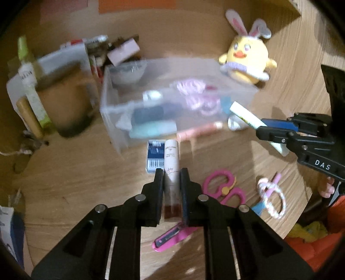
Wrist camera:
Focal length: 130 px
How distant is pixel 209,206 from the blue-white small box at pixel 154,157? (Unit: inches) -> approximately 4.4 inches
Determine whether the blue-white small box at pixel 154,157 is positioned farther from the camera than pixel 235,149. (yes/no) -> no
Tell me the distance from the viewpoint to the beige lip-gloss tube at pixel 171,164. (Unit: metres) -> approximately 0.124 metres
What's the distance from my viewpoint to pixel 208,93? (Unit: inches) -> approximately 6.3 inches
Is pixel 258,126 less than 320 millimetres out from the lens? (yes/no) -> yes
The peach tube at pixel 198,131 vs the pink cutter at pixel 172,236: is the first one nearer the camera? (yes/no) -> no
